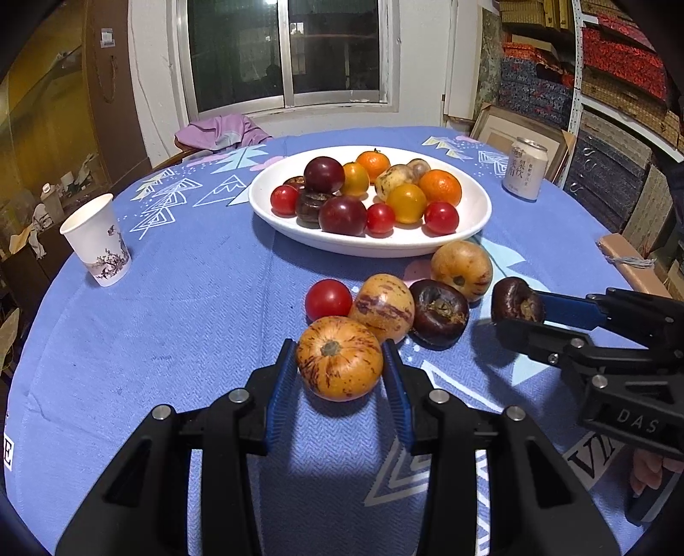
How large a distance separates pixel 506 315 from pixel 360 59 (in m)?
1.563

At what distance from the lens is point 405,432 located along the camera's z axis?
7.2 cm

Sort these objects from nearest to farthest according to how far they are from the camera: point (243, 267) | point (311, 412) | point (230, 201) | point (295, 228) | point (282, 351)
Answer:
point (282, 351)
point (311, 412)
point (295, 228)
point (243, 267)
point (230, 201)

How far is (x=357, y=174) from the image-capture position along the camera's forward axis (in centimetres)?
25.6

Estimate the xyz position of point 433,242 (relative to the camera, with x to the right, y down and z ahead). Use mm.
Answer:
(66, -27, 171)

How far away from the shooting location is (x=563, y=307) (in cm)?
11.7

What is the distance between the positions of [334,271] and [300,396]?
10.3 cm

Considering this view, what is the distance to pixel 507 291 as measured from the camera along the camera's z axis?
123mm

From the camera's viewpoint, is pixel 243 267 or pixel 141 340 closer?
pixel 141 340

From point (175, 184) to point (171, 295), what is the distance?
0.310 m

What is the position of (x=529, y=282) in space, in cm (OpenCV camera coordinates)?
(17.3, 0.0, 19.2)

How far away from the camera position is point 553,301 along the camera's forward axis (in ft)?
0.405

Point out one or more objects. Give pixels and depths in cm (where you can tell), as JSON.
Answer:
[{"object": "striped orange fruit", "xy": [339, 359], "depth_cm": 10.3}, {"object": "plate", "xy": [479, 213]}]

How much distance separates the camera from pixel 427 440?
63 mm

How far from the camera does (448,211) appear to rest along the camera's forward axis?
21.0 cm

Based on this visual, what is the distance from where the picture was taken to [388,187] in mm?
242

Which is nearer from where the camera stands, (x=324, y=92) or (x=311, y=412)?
(x=311, y=412)

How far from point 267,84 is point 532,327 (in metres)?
1.531
